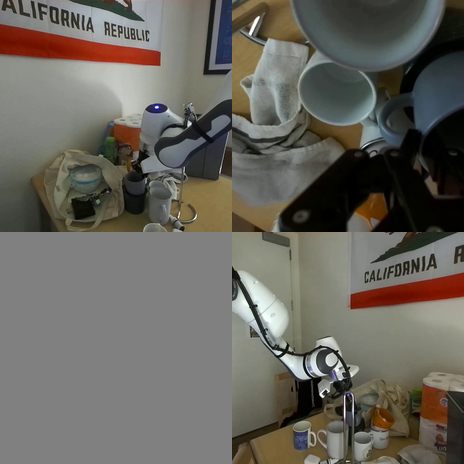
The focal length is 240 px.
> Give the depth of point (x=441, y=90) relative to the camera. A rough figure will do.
roughly 143 mm
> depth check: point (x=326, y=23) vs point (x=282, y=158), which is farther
point (x=282, y=158)
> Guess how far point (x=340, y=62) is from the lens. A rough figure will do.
roughly 160 mm
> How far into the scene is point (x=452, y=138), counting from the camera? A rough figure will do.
roughly 197 mm
